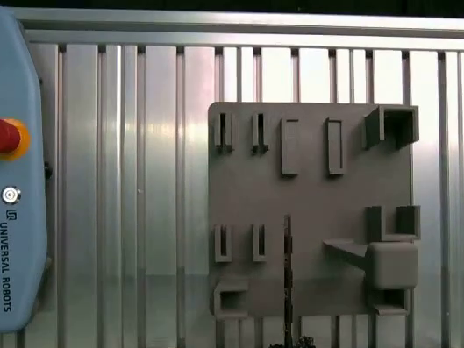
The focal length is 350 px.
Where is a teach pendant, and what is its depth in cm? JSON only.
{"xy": [13, 174], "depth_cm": 30.4}
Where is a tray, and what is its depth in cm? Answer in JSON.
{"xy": [337, 201], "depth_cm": 35.5}
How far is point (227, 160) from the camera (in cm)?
35.1
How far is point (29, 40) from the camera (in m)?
0.346
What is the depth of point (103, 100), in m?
0.350
